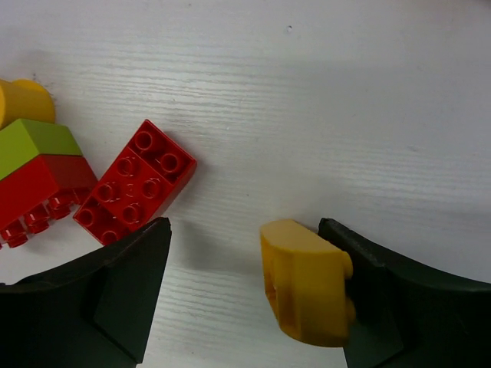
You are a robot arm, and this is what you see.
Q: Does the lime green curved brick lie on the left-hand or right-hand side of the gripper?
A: left
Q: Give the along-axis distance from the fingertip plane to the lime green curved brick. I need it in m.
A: 0.021
